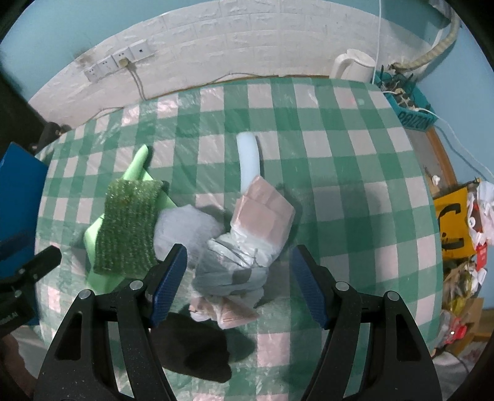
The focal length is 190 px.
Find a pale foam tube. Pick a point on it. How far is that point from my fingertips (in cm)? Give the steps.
Where the fingertips would meet: at (240, 252), depth ≈ 12.9 cm
Pale foam tube: at (250, 157), depth ≈ 18.6 cm
Ahead = object depth − fingertip depth = 18.6 − 12.9 = 5.7 cm
Right of the fingertips ≈ 1.0 cm
Down from the fingertips ≈ -7.9 cm
Total distance = √(ahead² + right² + down²) = √(5.7² + 1.0² + (-7.9)²) = 9.8 cm
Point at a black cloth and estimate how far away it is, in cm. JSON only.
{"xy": [191, 349], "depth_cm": 10.1}
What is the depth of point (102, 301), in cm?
6.1
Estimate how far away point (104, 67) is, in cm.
49.4
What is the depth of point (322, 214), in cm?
17.2
